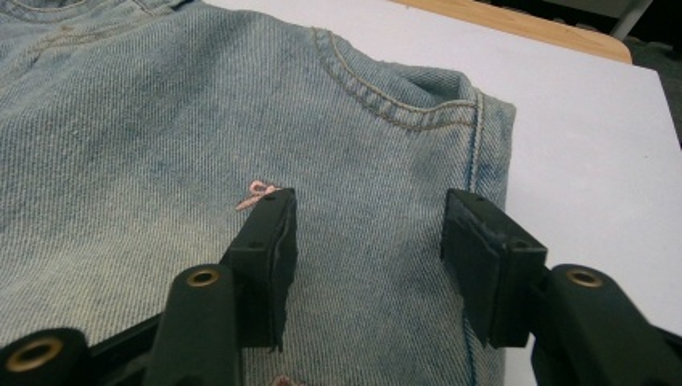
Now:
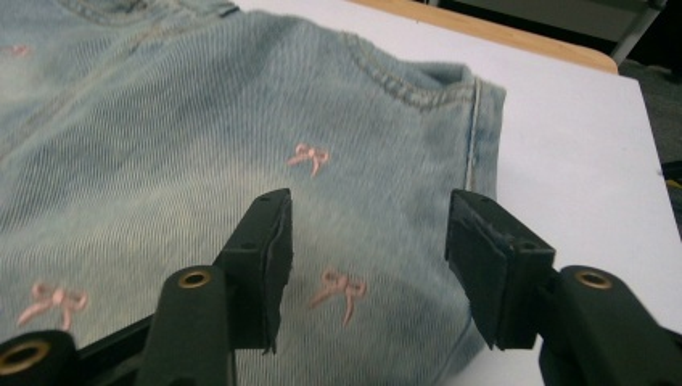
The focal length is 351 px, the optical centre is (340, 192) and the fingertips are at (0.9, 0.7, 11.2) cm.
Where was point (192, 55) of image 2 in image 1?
[107, 70]
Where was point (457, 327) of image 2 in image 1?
out of view
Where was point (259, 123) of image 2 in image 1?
[202, 154]
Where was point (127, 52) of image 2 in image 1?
[25, 65]
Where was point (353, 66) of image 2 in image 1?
[322, 75]
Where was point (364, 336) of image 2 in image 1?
out of view
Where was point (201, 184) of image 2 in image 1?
[122, 244]
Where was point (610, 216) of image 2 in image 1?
[633, 243]
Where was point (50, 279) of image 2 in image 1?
out of view
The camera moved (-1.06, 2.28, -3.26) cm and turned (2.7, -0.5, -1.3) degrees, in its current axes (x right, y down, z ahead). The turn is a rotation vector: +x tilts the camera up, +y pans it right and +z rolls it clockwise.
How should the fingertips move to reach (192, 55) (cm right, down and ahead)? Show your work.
In image 1: (107, 70)
Lens distortion: small
With the camera's turn undone = (107, 70) rotated by (-2.7, 0.5, 1.3) degrees = (117, 84)
Disparity in x = 117 − 192 = -75 px
Pixels from centre = 117 − 340 = -223 px
Depth = (focal length × move right − pixels from centre × move ahead) ÷ disparity = (351 × (-1.06) − (-223) × (-3.26)) ÷ (-75) = (-372.06 − 726.98) ÷ (-75) = -1099.04 ÷ (-75) = 14.7 cm
Right of the camera = (x − centre x) × depth ÷ focal length = (192 − 340) × 14.7 ÷ 351 = -6.2 cm
Down from the camera = (y − centre y) × depth ÷ focal length = (55 − 192) × 14.7 ÷ 351 = -5.7 cm
From the fingertips = (right, down, depth) − fingertips = (-6.2, -5.7, 14.7) − (0.9, 0.7, 11.2) = (-7.1, -6.4, 3.5) cm
Between the fingers? no
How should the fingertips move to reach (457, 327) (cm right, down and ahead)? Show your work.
In image 1: out of view, so can't triangulate
Estimated depth ≈ 10.3 cm
Right of the camera = (x − centre x) × depth ÷ focal length = (457 − 340) × 10.3 ÷ 351 = 3.4 cm
Down from the camera = (y − centre y) × depth ÷ focal length = (327 − 192) × 10.3 ÷ 351 = 4.0 cm
From the fingertips = (right, down, depth) − fingertips = (3.4, 4.0, 10.3) − (0.9, 0.7, 11.2) = (2.5, 3.3, -0.9) cm
Between the fingers? no
